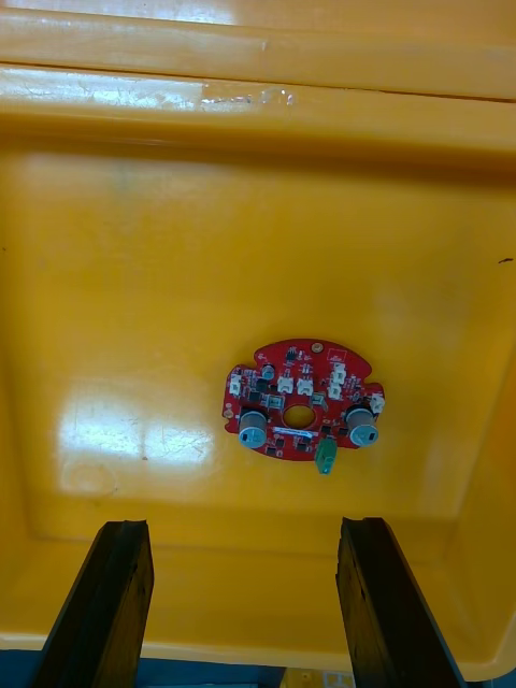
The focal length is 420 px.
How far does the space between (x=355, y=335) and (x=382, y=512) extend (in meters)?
0.134

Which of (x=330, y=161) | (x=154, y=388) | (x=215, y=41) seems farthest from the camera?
(x=154, y=388)

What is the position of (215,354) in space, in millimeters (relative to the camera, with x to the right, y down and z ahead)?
(-19, 12, 245)

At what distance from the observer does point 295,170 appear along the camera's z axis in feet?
0.680

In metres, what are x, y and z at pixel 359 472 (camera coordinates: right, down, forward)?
(0.073, 0.090, 0.274)

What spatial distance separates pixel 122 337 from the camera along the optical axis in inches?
9.52

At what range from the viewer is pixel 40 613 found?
248 mm

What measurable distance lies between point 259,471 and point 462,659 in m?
0.159

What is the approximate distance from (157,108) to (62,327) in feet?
0.465

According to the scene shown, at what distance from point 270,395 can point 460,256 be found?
0.417 ft

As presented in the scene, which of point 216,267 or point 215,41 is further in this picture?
point 216,267

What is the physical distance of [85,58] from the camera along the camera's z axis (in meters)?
0.141

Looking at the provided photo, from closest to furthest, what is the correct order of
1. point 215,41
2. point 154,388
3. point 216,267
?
point 215,41 < point 216,267 < point 154,388

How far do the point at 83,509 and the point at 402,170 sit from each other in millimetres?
290

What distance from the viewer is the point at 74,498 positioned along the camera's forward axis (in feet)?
0.943

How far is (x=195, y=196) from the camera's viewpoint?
0.212 m

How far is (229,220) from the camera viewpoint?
0.217m

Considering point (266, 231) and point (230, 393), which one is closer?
point (266, 231)

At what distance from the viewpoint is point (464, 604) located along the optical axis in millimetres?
270

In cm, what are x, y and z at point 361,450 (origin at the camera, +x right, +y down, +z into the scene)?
(7.2, 7.5, 26.8)

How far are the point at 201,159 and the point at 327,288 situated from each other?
0.303ft

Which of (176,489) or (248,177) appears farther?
(176,489)

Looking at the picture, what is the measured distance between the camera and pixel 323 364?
0.761ft
